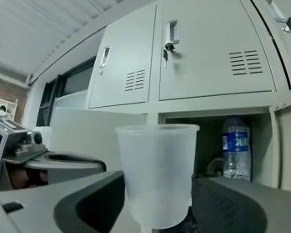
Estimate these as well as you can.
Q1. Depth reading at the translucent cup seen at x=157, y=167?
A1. The picture puts the translucent cup seen at x=157, y=167 at a depth of 7.6 cm.

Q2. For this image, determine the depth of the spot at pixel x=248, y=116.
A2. The z-distance from the camera to the spot at pixel x=248, y=116 is 37.4 cm.

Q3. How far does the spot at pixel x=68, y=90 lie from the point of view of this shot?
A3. The camera sees the spot at pixel x=68, y=90 at a depth of 248.7 cm.

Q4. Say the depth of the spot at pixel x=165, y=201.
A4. Measured from the camera, the spot at pixel x=165, y=201 is 7.8 cm away.

